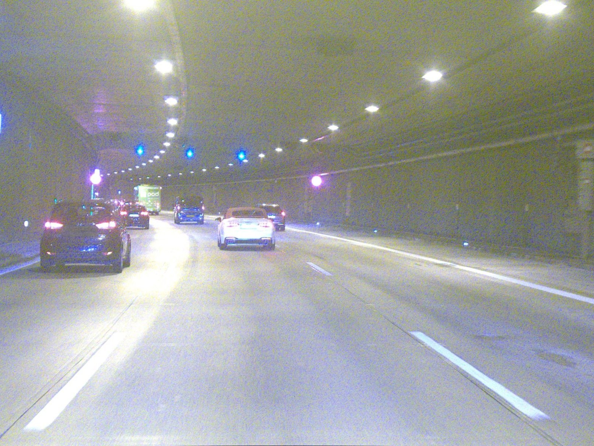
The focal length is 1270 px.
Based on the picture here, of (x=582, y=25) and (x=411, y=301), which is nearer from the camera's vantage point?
(x=411, y=301)

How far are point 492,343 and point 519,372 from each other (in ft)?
8.36

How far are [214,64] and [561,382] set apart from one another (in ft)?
75.2

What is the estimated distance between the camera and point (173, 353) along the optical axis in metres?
13.1

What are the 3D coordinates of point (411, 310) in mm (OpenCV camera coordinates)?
(1665, 1269, 18607)

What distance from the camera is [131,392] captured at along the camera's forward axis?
10.3 m

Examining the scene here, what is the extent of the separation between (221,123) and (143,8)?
3404 centimetres

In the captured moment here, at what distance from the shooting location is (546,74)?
31612 mm

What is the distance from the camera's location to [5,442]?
26.7ft

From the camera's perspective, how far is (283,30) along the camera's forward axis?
1025 inches

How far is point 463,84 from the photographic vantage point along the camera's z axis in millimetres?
35171

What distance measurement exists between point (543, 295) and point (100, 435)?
14833 millimetres

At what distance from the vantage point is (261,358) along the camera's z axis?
12929mm

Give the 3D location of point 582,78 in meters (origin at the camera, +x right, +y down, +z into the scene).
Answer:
(7.19, -3.63, 32.21)

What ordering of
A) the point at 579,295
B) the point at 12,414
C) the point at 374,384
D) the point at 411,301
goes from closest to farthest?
the point at 12,414 < the point at 374,384 < the point at 411,301 < the point at 579,295

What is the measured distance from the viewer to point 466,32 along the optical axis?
24979 millimetres

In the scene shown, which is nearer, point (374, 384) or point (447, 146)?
point (374, 384)

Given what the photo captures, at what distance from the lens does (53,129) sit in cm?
4672

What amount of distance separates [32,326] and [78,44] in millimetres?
15233

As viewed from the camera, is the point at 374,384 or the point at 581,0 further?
the point at 581,0

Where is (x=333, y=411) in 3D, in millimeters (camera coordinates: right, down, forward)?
(268, 1388, 9458)

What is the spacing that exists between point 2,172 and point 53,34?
8.20 meters

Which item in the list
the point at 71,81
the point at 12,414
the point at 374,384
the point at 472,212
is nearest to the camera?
the point at 12,414
